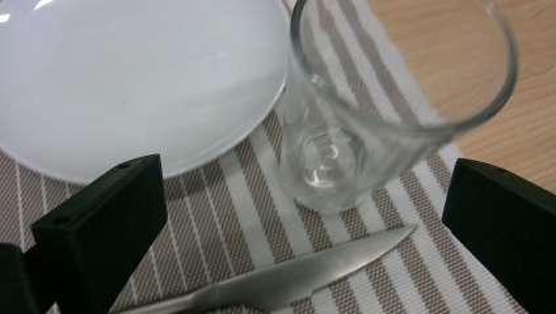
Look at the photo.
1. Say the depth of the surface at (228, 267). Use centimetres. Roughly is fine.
Around 15 cm.
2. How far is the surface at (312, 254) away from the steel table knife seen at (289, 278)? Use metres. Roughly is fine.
About 0.02 m, straight-line.
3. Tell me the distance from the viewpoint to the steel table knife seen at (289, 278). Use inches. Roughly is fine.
6 in from the camera.
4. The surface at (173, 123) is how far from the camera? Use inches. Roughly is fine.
7 in.
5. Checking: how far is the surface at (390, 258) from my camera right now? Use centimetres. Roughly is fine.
Estimated at 16 cm.
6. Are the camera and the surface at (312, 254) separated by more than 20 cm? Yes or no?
no
